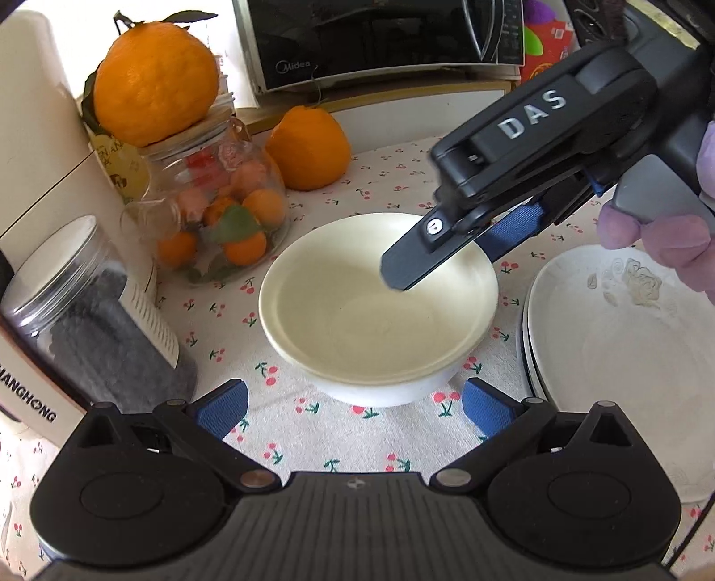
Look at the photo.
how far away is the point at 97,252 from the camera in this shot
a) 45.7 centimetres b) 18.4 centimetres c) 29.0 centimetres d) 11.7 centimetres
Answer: d
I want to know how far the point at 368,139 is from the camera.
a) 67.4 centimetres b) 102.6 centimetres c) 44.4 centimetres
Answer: c
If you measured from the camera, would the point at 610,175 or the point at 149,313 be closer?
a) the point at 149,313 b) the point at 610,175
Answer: b
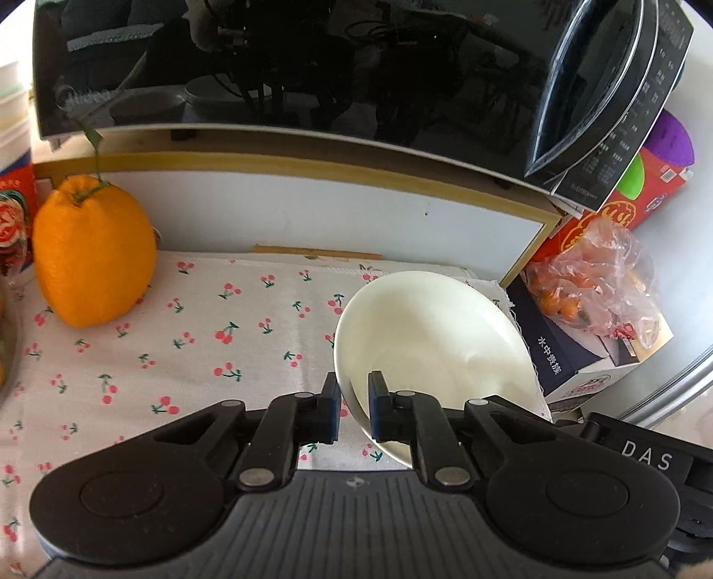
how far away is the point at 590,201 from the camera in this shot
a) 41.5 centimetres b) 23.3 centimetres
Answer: b
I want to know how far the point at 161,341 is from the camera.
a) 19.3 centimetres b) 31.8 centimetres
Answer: a
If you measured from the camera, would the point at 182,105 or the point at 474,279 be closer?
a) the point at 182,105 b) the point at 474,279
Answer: a
